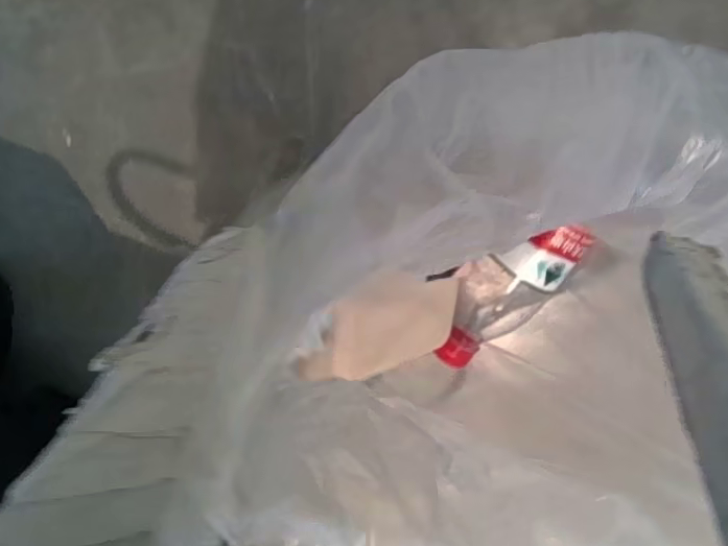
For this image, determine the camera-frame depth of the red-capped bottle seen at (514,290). 0.496 metres
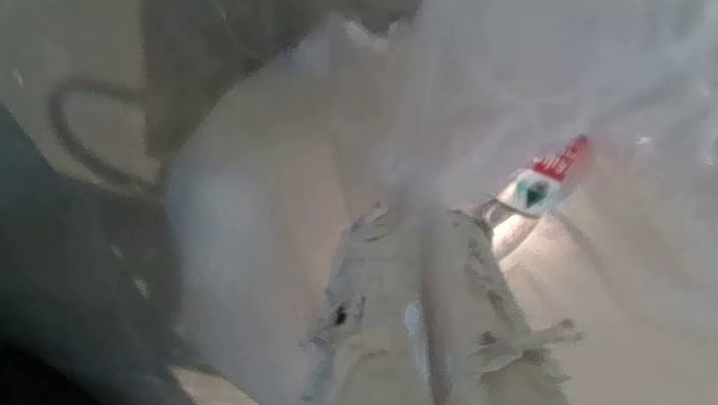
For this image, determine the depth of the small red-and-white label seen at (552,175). 0.471 metres
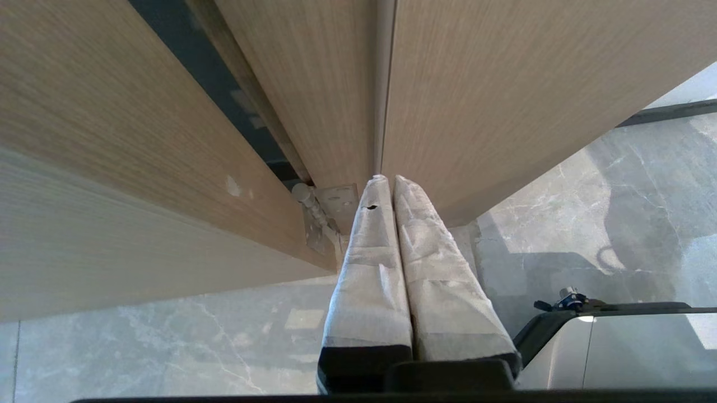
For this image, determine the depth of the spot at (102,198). 0.088 metres
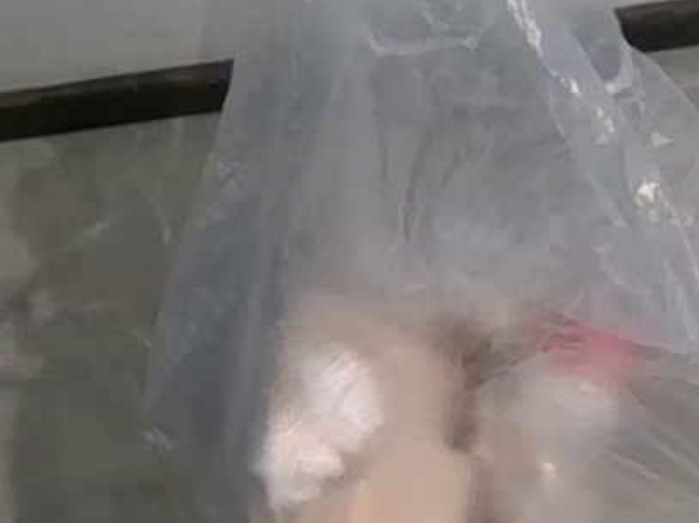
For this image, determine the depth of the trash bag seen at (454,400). 0.603 metres
